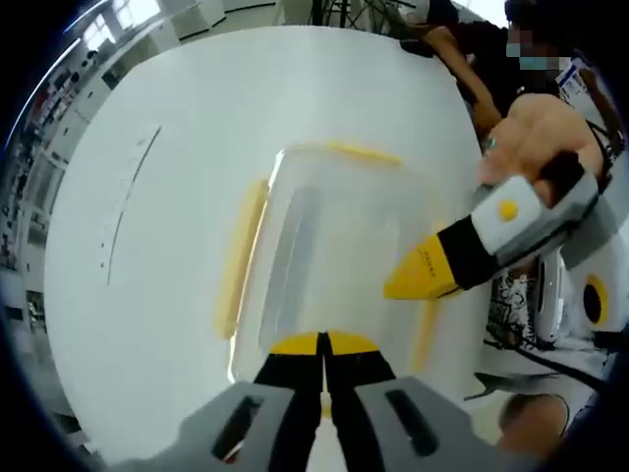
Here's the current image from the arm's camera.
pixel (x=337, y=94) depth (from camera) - 10.5 inches.
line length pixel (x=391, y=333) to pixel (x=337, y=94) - 13.1 inches.
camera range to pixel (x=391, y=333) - 7.6 inches.
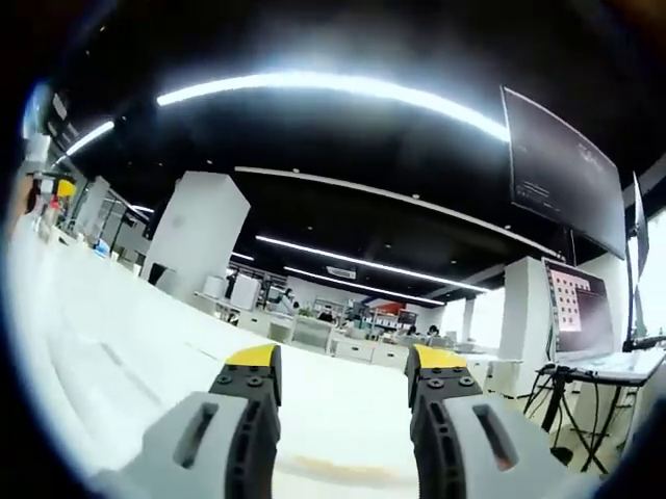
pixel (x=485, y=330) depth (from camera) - 173.3 inches.
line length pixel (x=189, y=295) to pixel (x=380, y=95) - 128.9 inches.
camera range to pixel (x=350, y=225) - 151.4 inches.
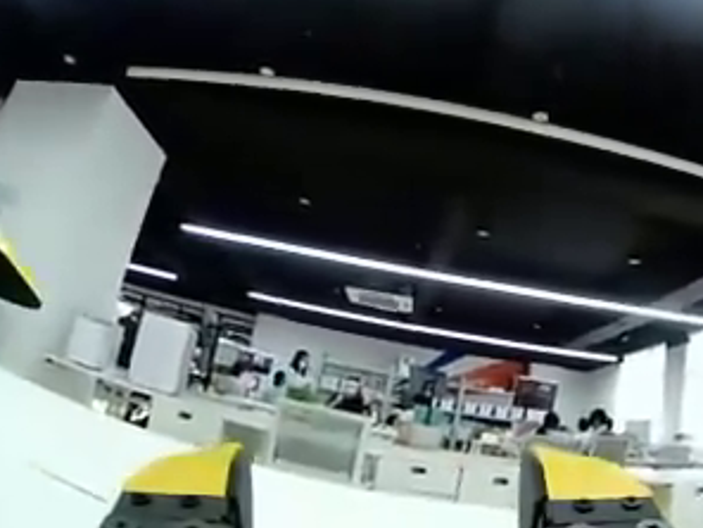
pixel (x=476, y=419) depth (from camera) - 184.5 inches.
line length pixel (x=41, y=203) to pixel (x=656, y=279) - 207.1 inches.
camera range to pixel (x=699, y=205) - 118.8 inches.
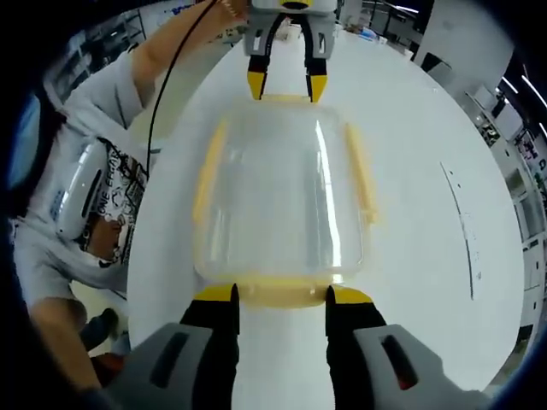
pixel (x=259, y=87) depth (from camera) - 7.1 inches.
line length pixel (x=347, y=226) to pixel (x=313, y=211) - 1.8 inches.
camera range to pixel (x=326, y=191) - 8.8 inches.
